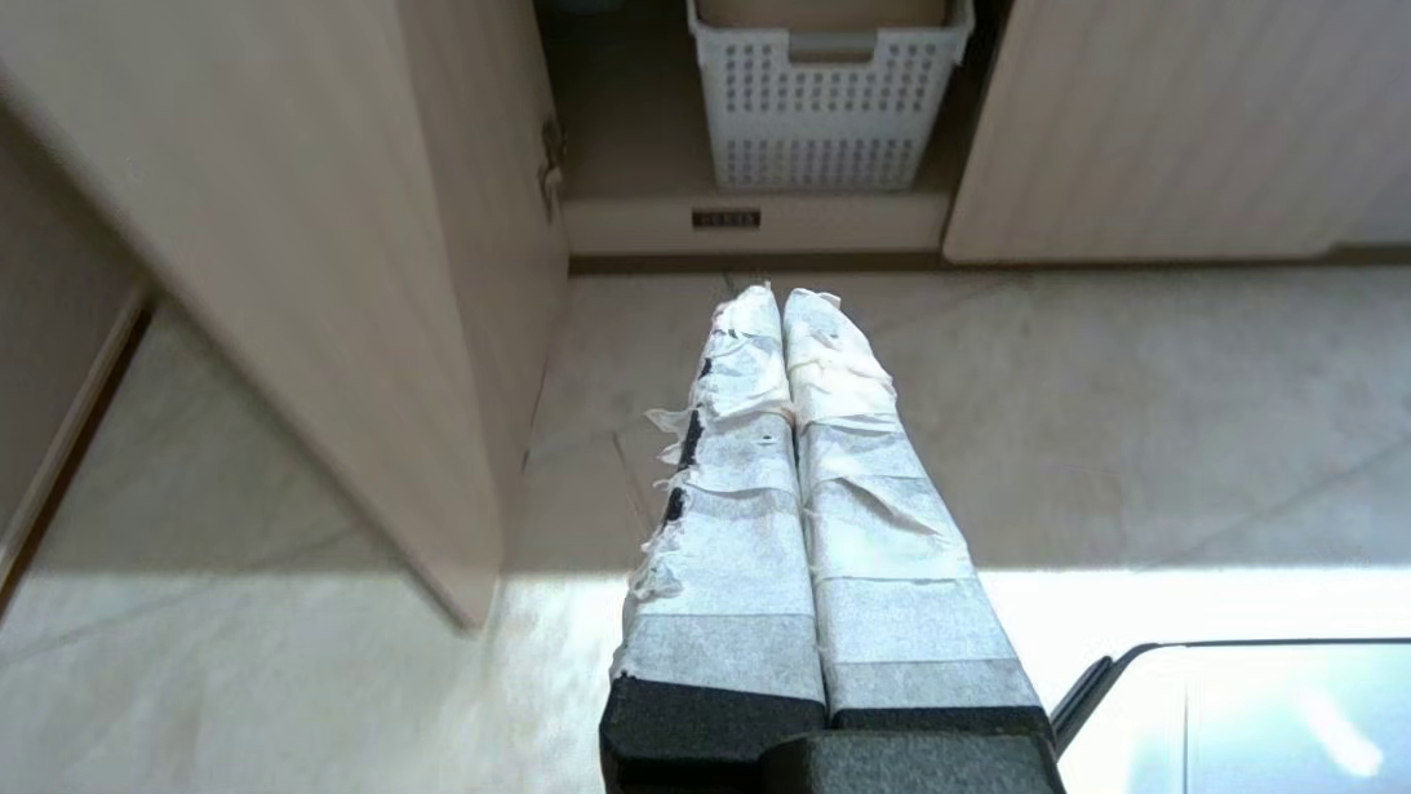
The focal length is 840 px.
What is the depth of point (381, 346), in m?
0.508
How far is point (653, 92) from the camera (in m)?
1.022
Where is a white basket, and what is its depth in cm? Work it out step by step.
Pixel: (820, 125)
Opposite edges: (705, 94), (960, 58)
Apparent size = sqrt((960 - 705)^2 + (94 - 58)^2) = 258 px
Actual size: about 24.3 cm
Distance = focal length * actual size / apparent size = 840 * 24.3 / 258 = 79.1 cm
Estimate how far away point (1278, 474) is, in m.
0.802
